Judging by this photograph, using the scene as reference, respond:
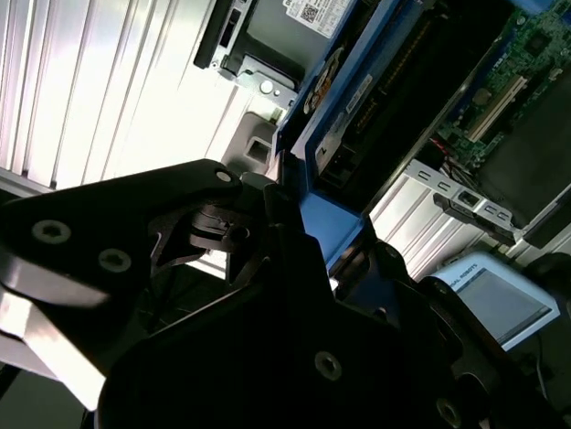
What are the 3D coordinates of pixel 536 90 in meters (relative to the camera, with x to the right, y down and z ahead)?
(0.294, -0.146, 0.417)

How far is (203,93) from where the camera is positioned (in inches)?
17.62

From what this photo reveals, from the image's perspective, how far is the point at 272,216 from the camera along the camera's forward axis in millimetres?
106

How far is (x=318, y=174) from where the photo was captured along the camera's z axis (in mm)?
138

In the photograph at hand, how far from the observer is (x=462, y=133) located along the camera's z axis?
444mm

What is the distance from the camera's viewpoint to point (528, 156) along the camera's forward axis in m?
0.393

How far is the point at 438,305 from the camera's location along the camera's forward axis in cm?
11.8

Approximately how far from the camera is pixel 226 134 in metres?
0.475

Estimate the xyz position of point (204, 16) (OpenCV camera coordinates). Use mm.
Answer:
(-91, -223, 403)

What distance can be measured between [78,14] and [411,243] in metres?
0.534

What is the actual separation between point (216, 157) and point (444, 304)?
0.416 m

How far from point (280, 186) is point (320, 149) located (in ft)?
0.103

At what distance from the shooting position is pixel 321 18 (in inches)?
10.32

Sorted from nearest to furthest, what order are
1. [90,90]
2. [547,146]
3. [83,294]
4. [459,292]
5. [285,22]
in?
[83,294] < [285,22] < [547,146] < [90,90] < [459,292]

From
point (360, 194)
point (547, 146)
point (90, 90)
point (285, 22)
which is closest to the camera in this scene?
point (360, 194)

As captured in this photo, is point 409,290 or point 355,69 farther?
point 355,69

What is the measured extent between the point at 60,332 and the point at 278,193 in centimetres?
7.4

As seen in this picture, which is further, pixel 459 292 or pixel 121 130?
pixel 459 292

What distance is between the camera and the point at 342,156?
133mm

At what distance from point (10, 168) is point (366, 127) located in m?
0.567

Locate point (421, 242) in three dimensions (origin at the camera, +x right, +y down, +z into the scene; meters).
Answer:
(0.212, 0.044, 0.560)

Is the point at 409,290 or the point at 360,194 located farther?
the point at 360,194

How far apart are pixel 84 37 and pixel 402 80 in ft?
1.428
